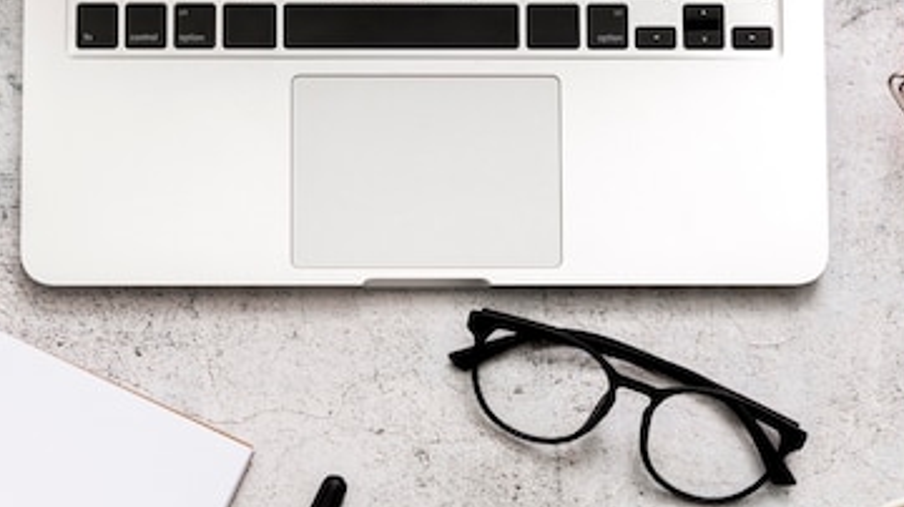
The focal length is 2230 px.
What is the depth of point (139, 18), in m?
0.859
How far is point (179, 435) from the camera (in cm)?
86.7
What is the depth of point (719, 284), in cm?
86.8
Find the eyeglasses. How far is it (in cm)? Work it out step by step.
Pixel: (588, 385)
Edges: (458, 350), (792, 473)
Size in the image = √((792 - 458)² + (473 - 350)²) = 356 px
Real size ≈ 14.0 cm
Distance = focal length · real size / size in the image = 2230 · 14.0 / 356 = 87.7 cm
